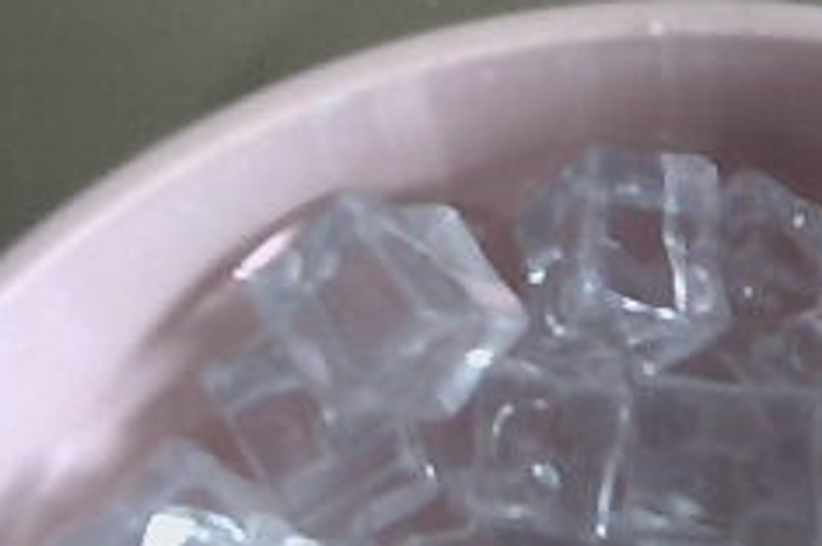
In a horizontally flipped, selfie-style version of this photo, is the ice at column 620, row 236 on the left or right?
Left.
If you stood in front of the camera looking at it, would the ice be on your right?
No.
